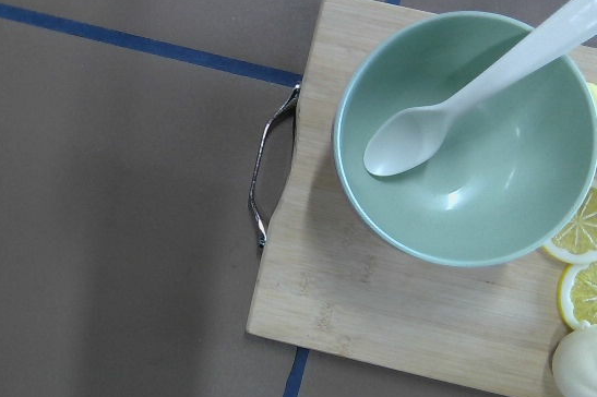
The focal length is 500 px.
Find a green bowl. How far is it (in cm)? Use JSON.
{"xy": [508, 178], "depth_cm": 30.7}
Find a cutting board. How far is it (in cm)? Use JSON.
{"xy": [338, 292], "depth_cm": 34.7}
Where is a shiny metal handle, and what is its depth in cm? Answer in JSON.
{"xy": [287, 108], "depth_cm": 35.3}
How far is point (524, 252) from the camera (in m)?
0.266
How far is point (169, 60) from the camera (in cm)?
35.6
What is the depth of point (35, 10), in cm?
36.0
